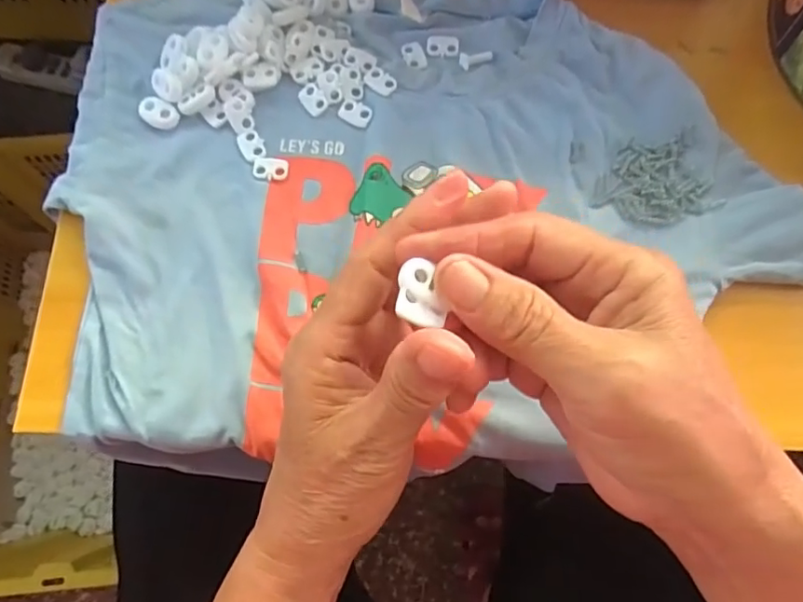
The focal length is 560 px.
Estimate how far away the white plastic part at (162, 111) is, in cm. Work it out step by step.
Opposite edges: (139, 104), (178, 123)
Real size ≈ 2.4 cm
Size in pixels = √((178 - 139)² + (123 - 104)²) = 43 px
Depth = focal length · real size / size in pixels = 560 · 2.4 / 43 = 31.3 cm
